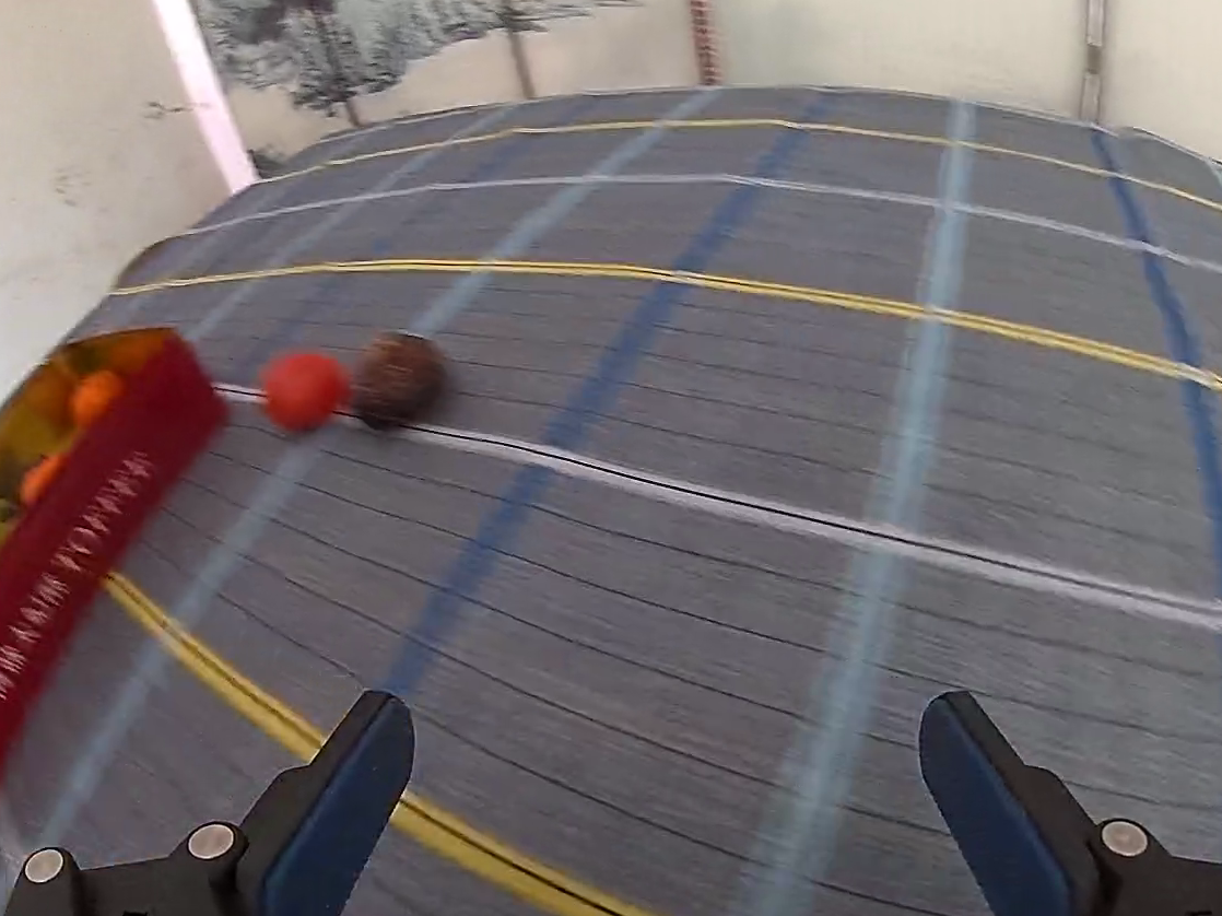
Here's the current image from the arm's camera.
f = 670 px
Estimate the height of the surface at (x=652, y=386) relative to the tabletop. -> About 0.0 inches.
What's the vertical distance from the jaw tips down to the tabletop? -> About 0.7 inches.
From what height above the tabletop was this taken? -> About 5.4 inches.
